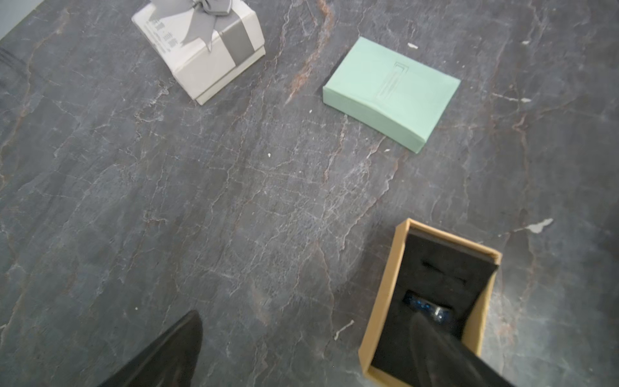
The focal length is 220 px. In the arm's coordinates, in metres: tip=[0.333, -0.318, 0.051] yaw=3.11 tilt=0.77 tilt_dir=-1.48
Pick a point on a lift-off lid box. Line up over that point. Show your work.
Lift-off lid box: pixel (386, 302)
Spot straight below the gripper: (316, 301)
Gap right in the picture: about 0.038 m
Gap up in the picture: about 0.003 m
Picture right, in the arm's axes = (cos(yaw), sin(yaw)) = (cos(3.11), sin(3.11)) = (-1.000, 0.032)
Picture up, in the arm's axes = (-sin(yaw), cos(yaw)) = (-0.032, -1.000)
Move = gap right * picture right + gap up * picture up = 0.038 * (-1.000, 0.032) + 0.003 * (-0.032, -1.000) = (-0.038, -0.002) m
Target = tip + move = (0.333, -0.318) + (-0.038, -0.002) = (0.295, -0.320) m
Distance to move = sqrt((-0.038)^2 + (-0.002)^2) = 0.038 m
Lined up before the move (within 0.02 m)? 0.038 >= 0.02, so no
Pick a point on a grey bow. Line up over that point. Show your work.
Grey bow: pixel (201, 27)
Spot straight below the gripper: (316, 301)
Gap right in the picture: about -0.080 m
Gap up in the picture: about 0.180 m
Picture right, in the arm's axes = (cos(yaw), sin(yaw)) = (cos(3.11), sin(3.11)) = (-1.000, 0.032)
Picture up, in the arm's axes = (-sin(yaw), cos(yaw)) = (-0.032, -1.000)
Move = gap right * picture right + gap up * picture up = -0.080 * (-1.000, 0.032) + 0.180 * (-0.032, -1.000) = (0.074, -0.183) m
Target = tip + move = (0.333, -0.318) + (0.074, -0.183) = (0.407, -0.501) m
Distance to move = sqrt(0.074^2 + (-0.183)^2) = 0.197 m
Lined up before the move (within 0.02 m)? 0.197 >= 0.02, so no
